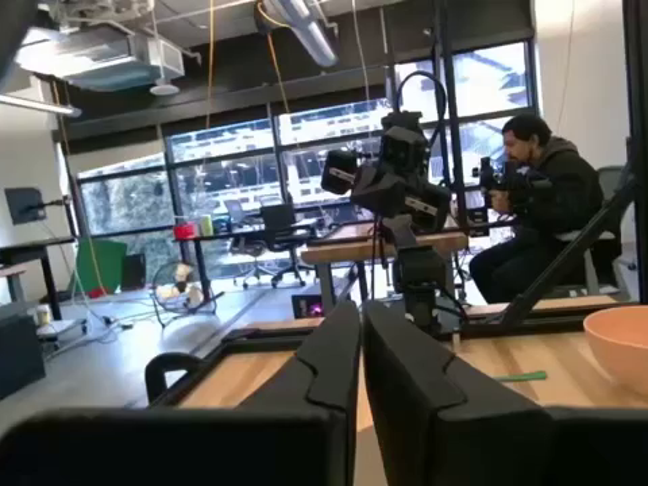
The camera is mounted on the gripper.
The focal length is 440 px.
Q: what depth is the surface at (x=392, y=39) at
No need to be exact. Say it as you would aloud.
A: Four hundred fifty-eight centimetres
Q: Looking at this photo, is the surface at (x=625, y=54) or the surface at (x=141, y=88) farther from where the picture was taken?
A: The surface at (x=141, y=88)
Q: Let me know the depth of the surface at (x=34, y=89). No need to be exact. Say it as you would aloud.
A: Four hundred seventy-four centimetres
Q: What depth would a depth sensor at the camera report for the surface at (x=4, y=392)? No need to be exact. Say it as you would aloud.
A: Two hundred ninety-four centimetres
Q: Is the distance from the camera to the surface at (x=587, y=299) smaller than the distance from the camera to the surface at (x=347, y=97)?
A: Yes
Q: Using depth, how far is the surface at (x=392, y=39) from the surface at (x=625, y=54)? No need to be exact. Say it as you would aloud.
A: Four hundred thirty-four centimetres
Q: Based on this photo, what's the distance between the surface at (x=4, y=392) and the surface at (x=347, y=97)? No need to be exact. Say it as you would aloud.
A: Three hundred ninety-nine centimetres
